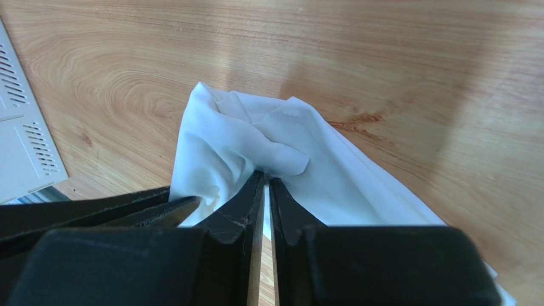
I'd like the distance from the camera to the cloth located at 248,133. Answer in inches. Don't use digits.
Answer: five inches
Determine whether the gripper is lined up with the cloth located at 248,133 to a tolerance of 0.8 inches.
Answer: no
